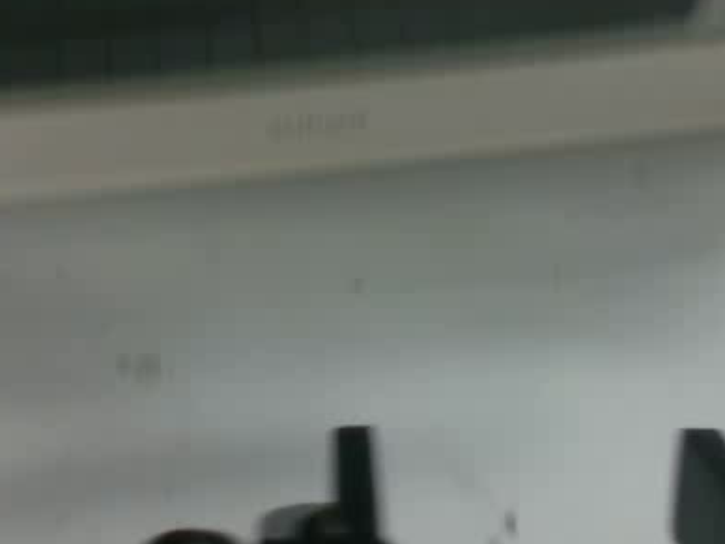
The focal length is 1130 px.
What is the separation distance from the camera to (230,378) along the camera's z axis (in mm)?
452

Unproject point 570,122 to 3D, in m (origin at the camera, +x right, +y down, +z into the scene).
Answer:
(0.088, -0.064, 0.483)

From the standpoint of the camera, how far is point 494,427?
1.445 feet

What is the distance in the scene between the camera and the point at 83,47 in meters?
0.421

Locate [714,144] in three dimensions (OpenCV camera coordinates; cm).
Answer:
(16.1, -5.8, 52.5)

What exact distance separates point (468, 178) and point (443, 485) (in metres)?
0.150

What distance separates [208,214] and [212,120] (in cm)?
6.2

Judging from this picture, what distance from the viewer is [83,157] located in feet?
1.499

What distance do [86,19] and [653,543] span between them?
0.280 meters

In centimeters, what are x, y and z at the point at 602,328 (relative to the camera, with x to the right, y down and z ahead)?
(9.9, 2.3, 46.7)

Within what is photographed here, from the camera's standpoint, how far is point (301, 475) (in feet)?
1.401

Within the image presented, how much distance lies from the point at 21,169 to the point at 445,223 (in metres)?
0.180

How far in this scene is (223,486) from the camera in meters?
0.426

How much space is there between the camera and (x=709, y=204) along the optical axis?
504 mm

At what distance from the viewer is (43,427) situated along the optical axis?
44.1cm

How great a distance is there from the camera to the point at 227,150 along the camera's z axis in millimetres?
465

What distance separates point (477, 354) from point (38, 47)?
0.680 feet

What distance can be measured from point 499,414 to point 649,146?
159 millimetres
